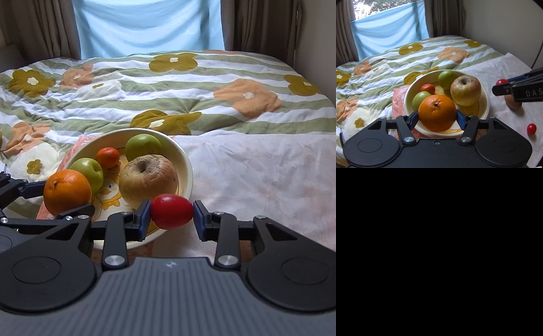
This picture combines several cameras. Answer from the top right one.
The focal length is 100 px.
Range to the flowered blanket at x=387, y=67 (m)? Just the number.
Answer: 0.749
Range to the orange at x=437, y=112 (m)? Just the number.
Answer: 0.122
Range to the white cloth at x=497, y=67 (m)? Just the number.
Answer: 0.349
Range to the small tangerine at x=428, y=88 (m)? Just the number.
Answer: 0.242
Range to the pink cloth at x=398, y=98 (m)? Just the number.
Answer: 0.261
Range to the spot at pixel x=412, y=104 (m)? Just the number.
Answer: 0.226
